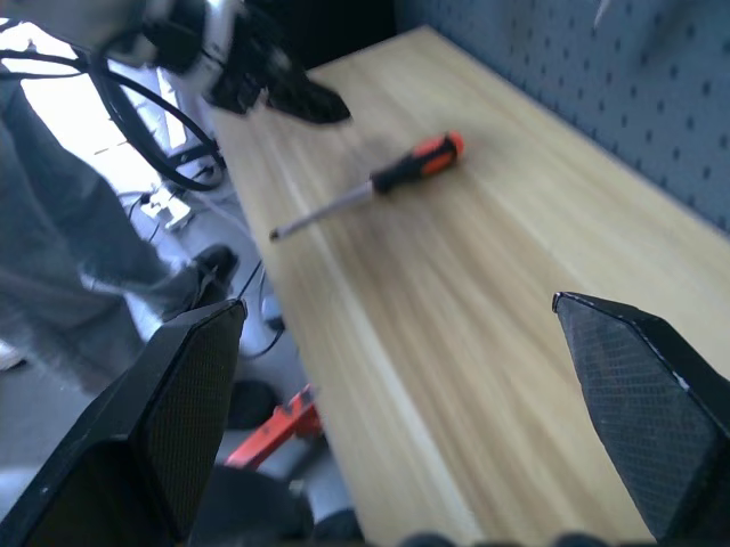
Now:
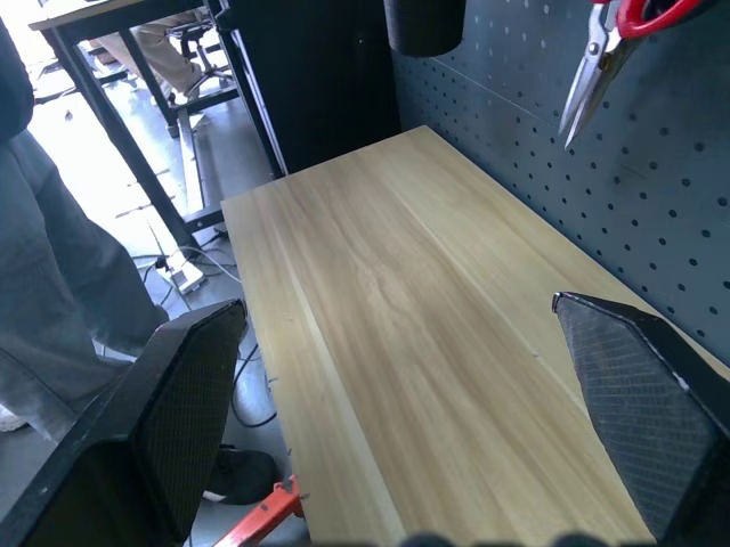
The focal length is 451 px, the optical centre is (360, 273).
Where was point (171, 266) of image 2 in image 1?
[157, 201]
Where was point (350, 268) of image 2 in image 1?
[351, 173]
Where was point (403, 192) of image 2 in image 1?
[404, 95]
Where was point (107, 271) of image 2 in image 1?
[89, 203]
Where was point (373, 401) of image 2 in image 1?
[382, 301]
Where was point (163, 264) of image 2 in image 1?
[148, 200]
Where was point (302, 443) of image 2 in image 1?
[310, 344]
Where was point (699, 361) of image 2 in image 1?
on the gripper
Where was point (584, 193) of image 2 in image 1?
[604, 80]
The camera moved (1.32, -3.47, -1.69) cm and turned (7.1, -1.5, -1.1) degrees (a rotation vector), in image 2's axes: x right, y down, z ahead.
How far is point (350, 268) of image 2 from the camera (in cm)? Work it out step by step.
In image 1: (351, 173)
Lens distortion: small
Corrected for the turn = (351, 173) rotated by (-7.1, 1.5, 1.1) degrees = (364, 230)
Shift in y = 230 - 268 = -38 px
Pixels from centre = 230 - 273 = -43 px
Depth = (focal length * move down - pixels from centre * move ahead) / shift = (451 * (-3.47) - (-43) * (-1.69)) / (-38) = (-1564.97 - 72.67) / (-38) = -1637.64 / (-38) = 43.1 cm
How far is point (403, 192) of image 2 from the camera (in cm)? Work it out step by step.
In image 1: (404, 95)
Lens distortion: small
Corrected for the turn = (404, 95) rotated by (-7.1, 1.5, 1.1) degrees = (417, 157)
Shift in y = 157 - 192 = -35 px
Pixels from centre = 157 - 273 = -116 px
Depth = (focal length * move down - pixels from centre * move ahead) / shift = (451 * (-3.47) - (-116) * (-1.69)) / (-35) = (-1564.97 - 196.04) / (-35) = -1761.01 / (-35) = 50.3 cm
